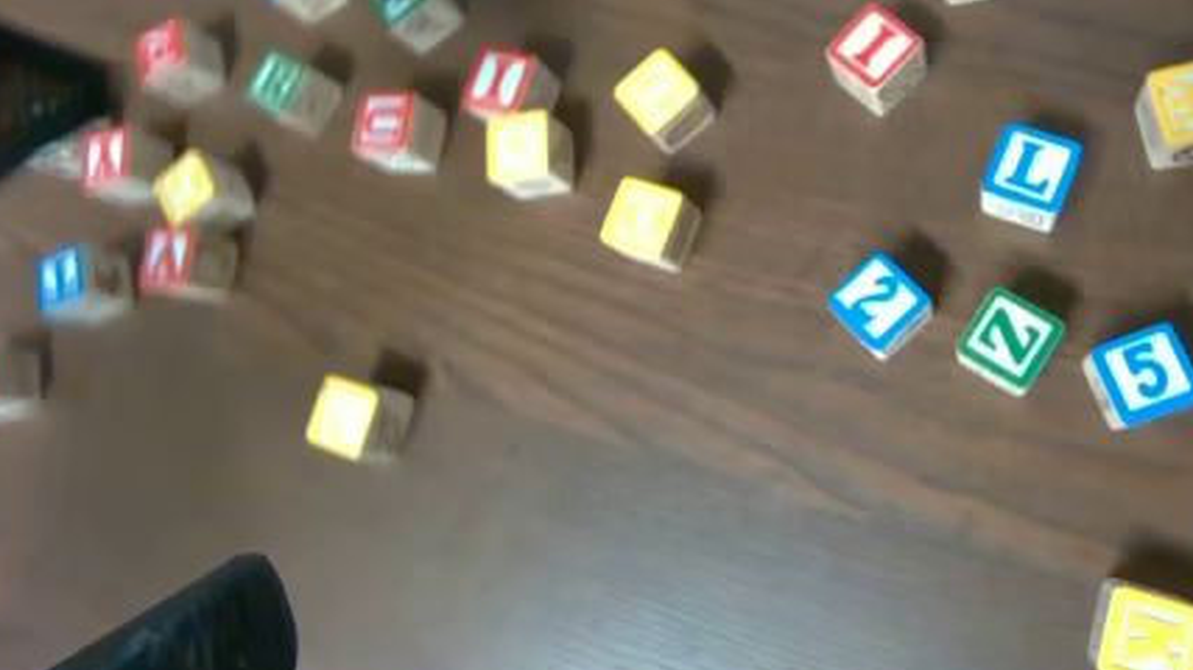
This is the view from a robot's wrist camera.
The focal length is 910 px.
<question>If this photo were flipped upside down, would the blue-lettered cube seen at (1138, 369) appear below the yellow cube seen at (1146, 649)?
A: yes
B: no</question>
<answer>A</answer>
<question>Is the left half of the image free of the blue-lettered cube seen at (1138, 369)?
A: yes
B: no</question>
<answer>A</answer>
